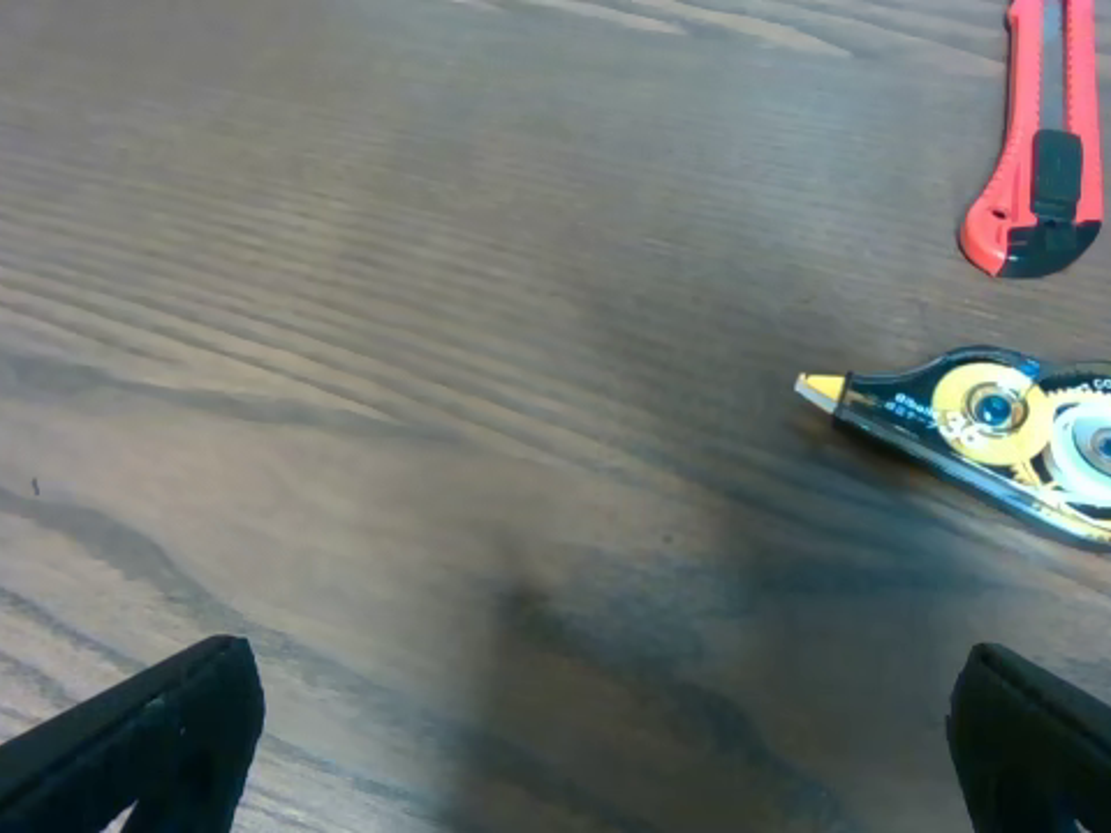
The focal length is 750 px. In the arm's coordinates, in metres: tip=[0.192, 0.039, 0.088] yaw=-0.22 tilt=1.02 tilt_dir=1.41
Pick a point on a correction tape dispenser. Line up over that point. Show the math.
Correction tape dispenser: pixel (1035, 433)
Spot straight below the gripper: (628, 780)
Gap right in the picture ≈ 0.111 m
Gap up in the picture ≈ 0.083 m
Picture right, in the arm's axes = (cos(yaw), sin(yaw)) = (cos(-0.22), sin(-0.22)) = (0.976, -0.218)
Picture up, in the arm's axes = (-sin(yaw), cos(yaw)) = (0.218, 0.976)
Move = gap right · picture right + gap up · picture up = 0.111 · (0.976, -0.218) + 0.083 · (0.218, 0.976) = (0.126, 0.057) m
Goal = tip + move = (0.192, 0.039) + (0.126, 0.057) = (0.318, 0.096) m
Distance to move = √(0.126² + 0.057²) = 0.138 m
Already lined up (within 0.02 m)? 0.138 ≥ 0.02, so no
